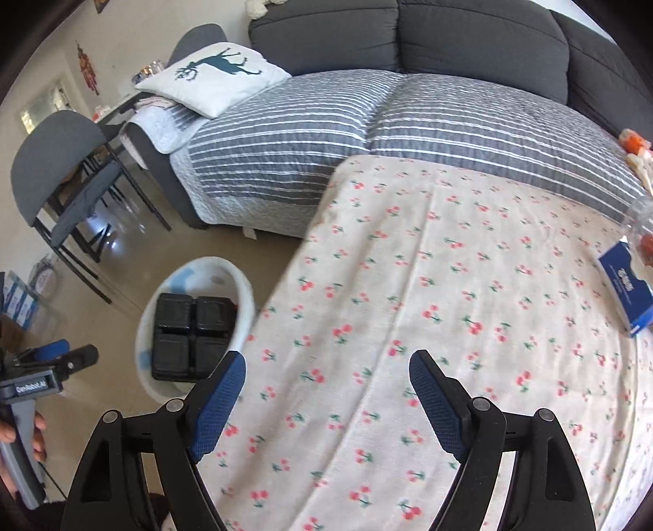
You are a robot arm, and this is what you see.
(1) What's the as-the-crow-flies distance from the surface at <268, 387> to the surface at <236, 427>?
Solution: 2 in
(2) What's the as-the-crow-flies distance from the surface at <455, 371> to the surface at <200, 316>?
Solution: 11 in
(3) What's the as-the-crow-flies distance from the surface at <248, 192> to the surface at <310, 234>?
Solution: 14 in
(4) Range to the surface at <122, 318>?
Solution: 29 in
(5) What's the extra depth of the surface at <200, 316> beyond the surface at <236, 427>?
Solution: 4 in
(6) distance from camera to the surface at <268, 387>?
Solution: 8 in
(7) Give the depth of the surface at <248, 192> relative to the camera.
Solution: 21 in
